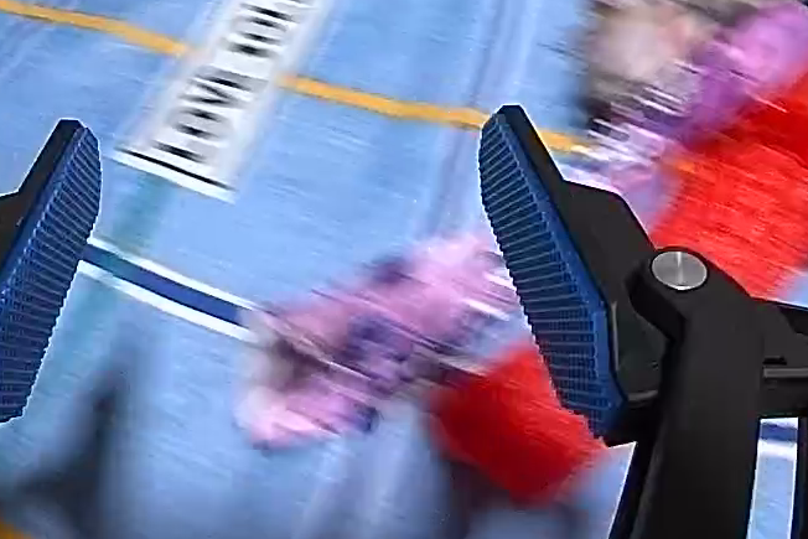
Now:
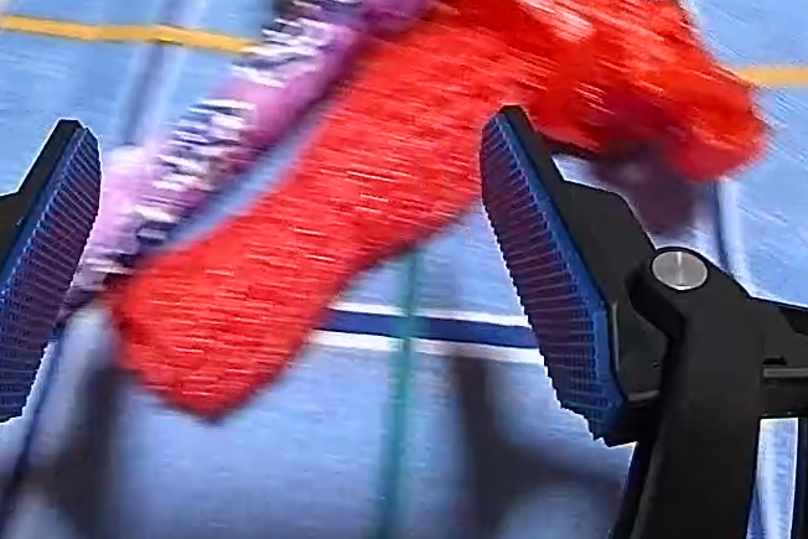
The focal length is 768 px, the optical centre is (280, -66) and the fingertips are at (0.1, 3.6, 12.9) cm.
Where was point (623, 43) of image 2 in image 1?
out of view
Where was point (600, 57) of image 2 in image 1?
out of view
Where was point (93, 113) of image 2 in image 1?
[400, 193]
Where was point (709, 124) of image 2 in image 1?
out of view
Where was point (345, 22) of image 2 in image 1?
[671, 134]
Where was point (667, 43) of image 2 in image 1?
out of view
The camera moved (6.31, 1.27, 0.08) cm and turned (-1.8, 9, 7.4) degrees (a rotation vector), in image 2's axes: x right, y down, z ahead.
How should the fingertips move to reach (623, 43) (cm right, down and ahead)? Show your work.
Same point in image 1: out of view, so can't triangulate
Depth by eye ≈ 16.2 cm
Right of the camera ≈ 7.9 cm
Down from the camera ≈ 2.5 cm
Offset = (right, down, depth) - fingertips = (7.9, 2.5, 16.2) - (0.1, 3.6, 12.9) = (7.8, -1.1, 3.3) cm
If I closed now, would that point be between the fingertips? no
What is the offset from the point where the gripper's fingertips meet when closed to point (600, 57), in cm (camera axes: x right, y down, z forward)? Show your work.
Same point in image 1: out of view, so can't triangulate
Depth by eye ≈ 16.5 cm
Right of the camera ≈ 7.4 cm
Down from the camera ≈ 2.9 cm
Offset = (right, down, depth) - fingertips = (7.4, 2.9, 16.5) - (0.1, 3.6, 12.9) = (7.3, -0.7, 3.6) cm
If I closed now, would that point be between the fingertips? no
